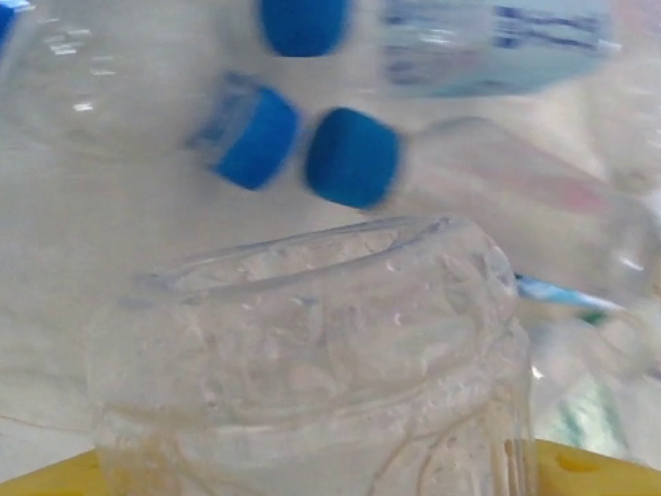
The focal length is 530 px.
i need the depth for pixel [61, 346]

6.0 inches

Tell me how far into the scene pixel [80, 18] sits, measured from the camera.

4.5 inches

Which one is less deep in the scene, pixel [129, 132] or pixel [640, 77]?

Pixel [129, 132]

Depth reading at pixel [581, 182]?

8.5 inches

